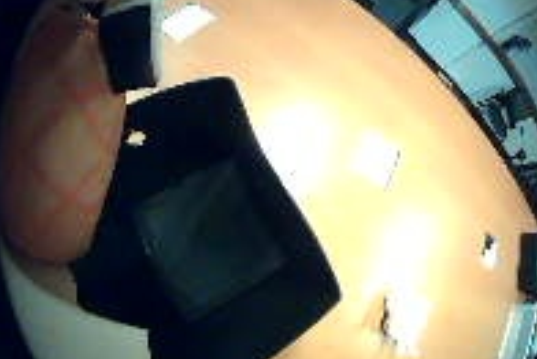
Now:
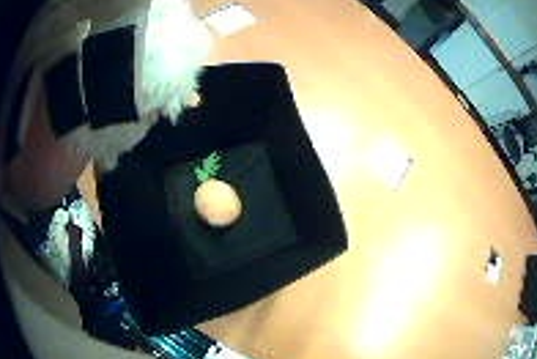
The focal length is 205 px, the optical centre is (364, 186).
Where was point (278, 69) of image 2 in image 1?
[229, 84]
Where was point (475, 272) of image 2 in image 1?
[471, 259]
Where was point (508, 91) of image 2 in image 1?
[490, 67]
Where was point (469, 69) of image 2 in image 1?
[449, 46]
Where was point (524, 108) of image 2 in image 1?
[508, 83]
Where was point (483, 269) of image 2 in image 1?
[479, 255]
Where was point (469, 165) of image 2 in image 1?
[459, 150]
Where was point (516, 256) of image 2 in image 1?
[511, 237]
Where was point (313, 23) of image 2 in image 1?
[279, 12]
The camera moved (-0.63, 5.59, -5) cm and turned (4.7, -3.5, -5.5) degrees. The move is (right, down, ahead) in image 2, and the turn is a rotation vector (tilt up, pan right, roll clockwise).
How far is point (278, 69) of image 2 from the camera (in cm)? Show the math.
In image 1: (229, 84)
Lens distortion: too large to triangulate
Estimated depth: about 26.2 cm
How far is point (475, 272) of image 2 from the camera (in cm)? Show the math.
In image 1: (471, 259)
Lens distortion: too large to triangulate
Estimated depth: about 81.3 cm
